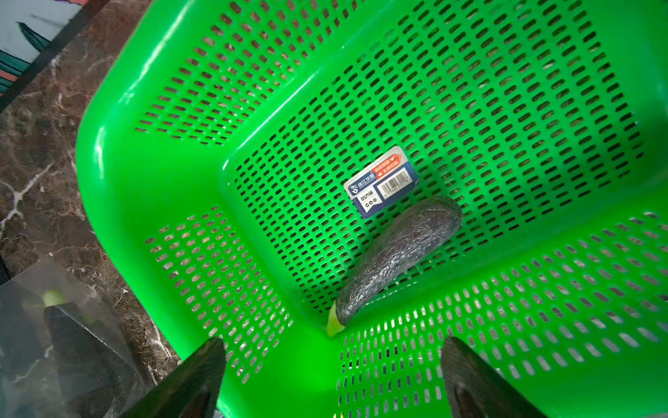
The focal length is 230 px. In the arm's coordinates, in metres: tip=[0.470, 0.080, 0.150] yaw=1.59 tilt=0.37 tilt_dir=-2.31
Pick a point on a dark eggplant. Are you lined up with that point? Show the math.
Dark eggplant: at (398, 252)
Where the gripper would land: (365, 254)
Error right in the picture: about 0.024 m
Error up in the picture: about 0.007 m
Picture right, in the arm's axes = (cos(yaw), sin(yaw)) = (cos(1.59), sin(1.59)) = (-0.019, 1.000)
Picture up, in the arm's axes = (-sin(yaw), cos(yaw)) = (-1.000, -0.019)
Move = error right * picture right + error up * picture up = 0.024 * (-0.019, 1.000) + 0.007 * (-1.000, -0.019) = (-0.007, 0.024) m
New position = tip + move = (0.470, 0.080) + (-0.007, 0.024) = (0.463, 0.104) m
Distance to move = sqrt((-0.007)^2 + 0.024^2) = 0.025 m
Lined up (within 0.02 m)? 0.025 >= 0.02, so no
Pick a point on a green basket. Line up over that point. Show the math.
Green basket: at (120, 182)
Where the gripper would land: (365, 254)
Error right in the picture: about -0.161 m
Error up in the picture: about 0.056 m
Picture right, in the arm's axes = (cos(yaw), sin(yaw)) = (cos(1.59), sin(1.59)) = (-0.019, 1.000)
Picture up, in the arm's axes = (-sin(yaw), cos(yaw)) = (-1.000, -0.019)
Move = error right * picture right + error up * picture up = -0.161 * (-0.019, 1.000) + 0.056 * (-1.000, -0.019) = (-0.053, -0.162) m
New position = tip + move = (0.470, 0.080) + (-0.053, -0.162) = (0.417, -0.082) m
Distance to move = sqrt((-0.053)^2 + (-0.162)^2) = 0.170 m
Already lined up (within 0.02 m)? 0.170 >= 0.02, so no
